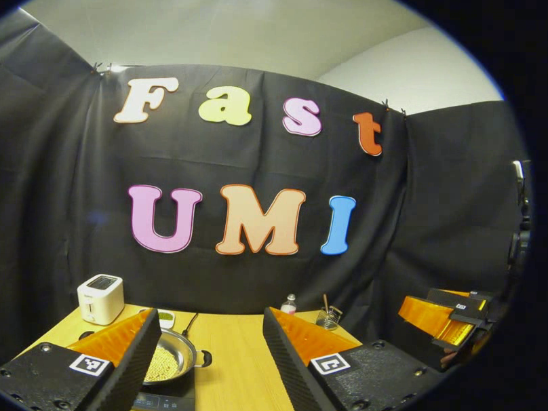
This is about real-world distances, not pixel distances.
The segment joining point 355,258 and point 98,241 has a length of 1.12 m.
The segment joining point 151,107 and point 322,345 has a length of 1.01 m.
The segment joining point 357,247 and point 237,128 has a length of 0.79 m.
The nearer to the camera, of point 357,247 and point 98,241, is point 98,241.
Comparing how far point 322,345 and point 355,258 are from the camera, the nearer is point 322,345.
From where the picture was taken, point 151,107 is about 0.73 m away.
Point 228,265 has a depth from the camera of 0.80 m.
